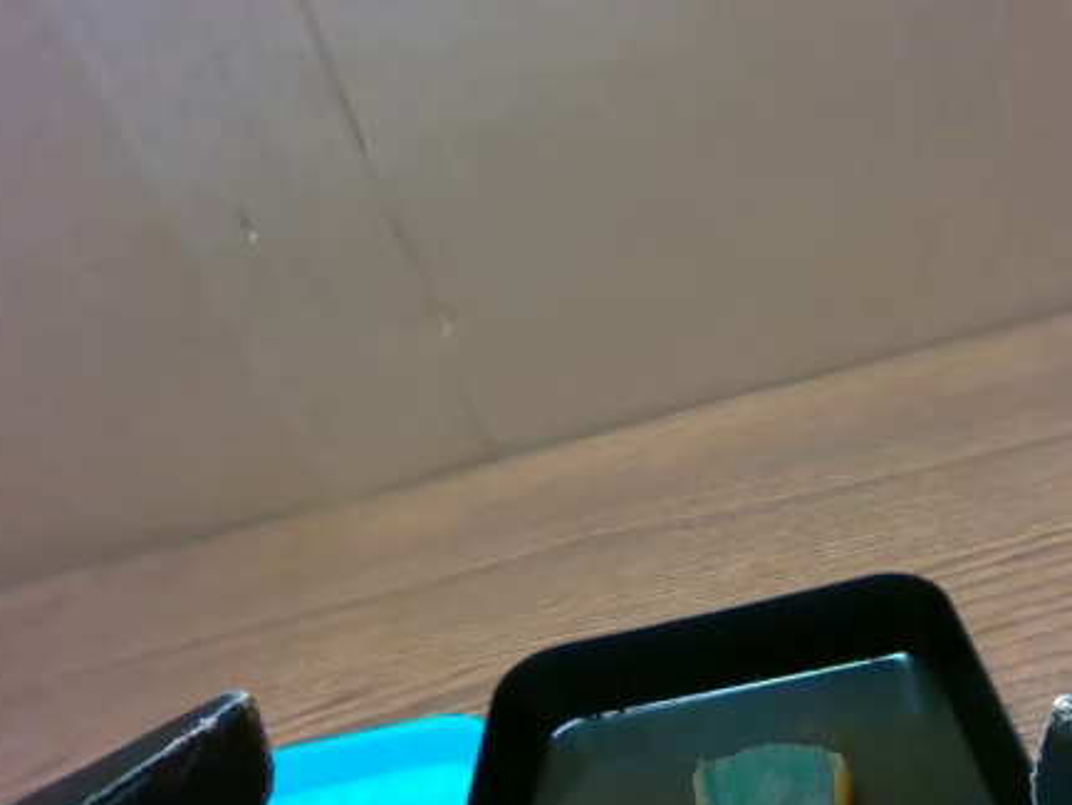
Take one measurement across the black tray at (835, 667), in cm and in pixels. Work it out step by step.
Real span ≈ 19.5 cm
Edges: (484, 738), (1014, 731)
Apparent span = sqrt((1014 - 484)^2 + (738 - 731)^2) = 530 px
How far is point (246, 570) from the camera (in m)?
0.609
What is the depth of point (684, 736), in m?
0.333
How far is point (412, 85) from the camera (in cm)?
53.3
